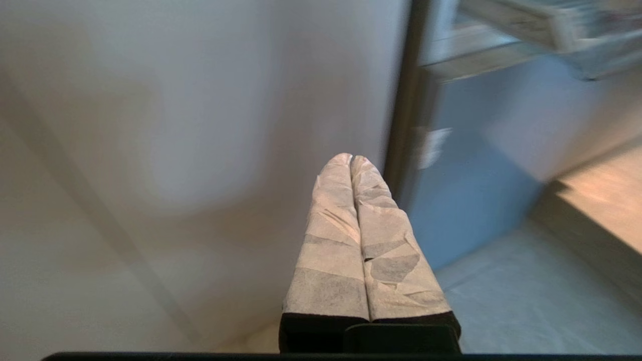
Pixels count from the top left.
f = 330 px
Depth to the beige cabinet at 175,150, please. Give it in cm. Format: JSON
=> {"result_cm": 49.3}
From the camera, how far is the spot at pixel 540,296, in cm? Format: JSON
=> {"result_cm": 108.6}
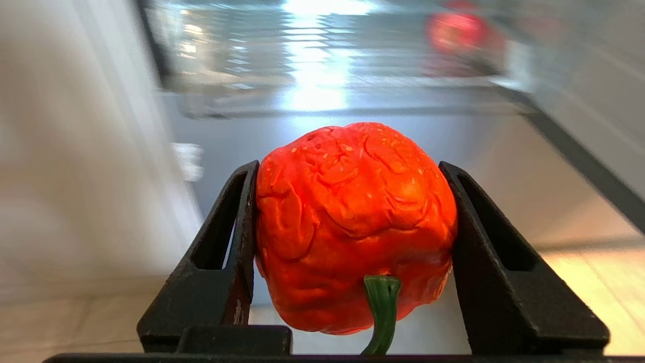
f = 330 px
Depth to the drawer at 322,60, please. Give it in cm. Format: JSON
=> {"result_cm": 51.4}
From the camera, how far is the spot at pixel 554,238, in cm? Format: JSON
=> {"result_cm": 111.1}
